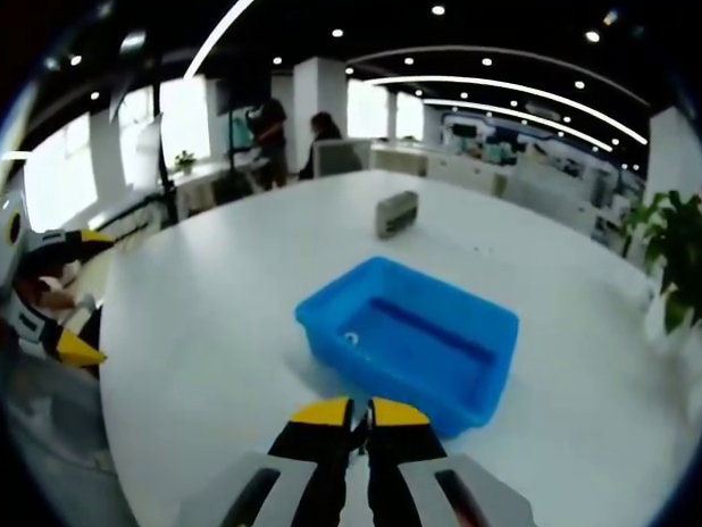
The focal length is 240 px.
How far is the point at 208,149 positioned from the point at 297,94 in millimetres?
1754

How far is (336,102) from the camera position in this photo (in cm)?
344.5

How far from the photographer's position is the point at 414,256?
1.241 feet

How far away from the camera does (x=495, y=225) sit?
52.7 cm

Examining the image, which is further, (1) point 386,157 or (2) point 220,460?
(1) point 386,157

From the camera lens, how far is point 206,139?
313.1cm

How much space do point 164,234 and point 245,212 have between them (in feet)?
0.820

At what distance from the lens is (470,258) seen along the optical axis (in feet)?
1.231

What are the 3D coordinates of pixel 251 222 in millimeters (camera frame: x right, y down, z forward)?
(-233, -100, 527)

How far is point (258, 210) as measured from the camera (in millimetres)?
599

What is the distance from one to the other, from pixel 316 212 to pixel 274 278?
272mm

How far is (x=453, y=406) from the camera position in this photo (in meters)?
0.118

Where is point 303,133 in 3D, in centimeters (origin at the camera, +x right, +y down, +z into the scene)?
(-80.9, -223.0, 363.1)

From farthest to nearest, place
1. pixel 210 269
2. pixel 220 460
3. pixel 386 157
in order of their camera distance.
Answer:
pixel 386 157 > pixel 210 269 > pixel 220 460

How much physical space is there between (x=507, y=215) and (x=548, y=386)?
0.602m

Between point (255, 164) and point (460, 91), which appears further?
point (460, 91)

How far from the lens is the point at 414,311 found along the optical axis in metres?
0.251
